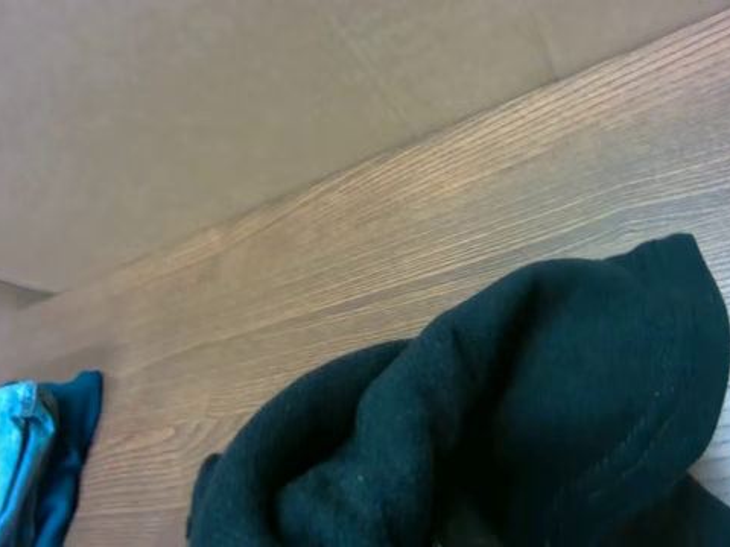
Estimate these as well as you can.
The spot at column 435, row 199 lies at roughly 0.467 meters from the camera.
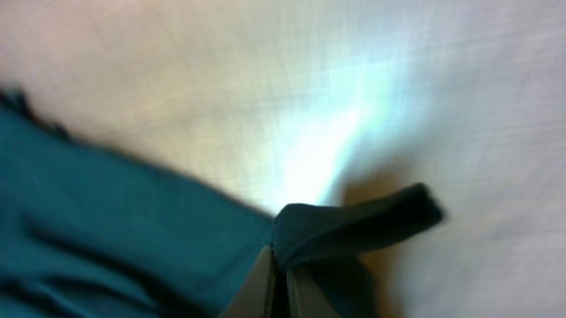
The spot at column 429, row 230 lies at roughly 0.169 meters from the camera.
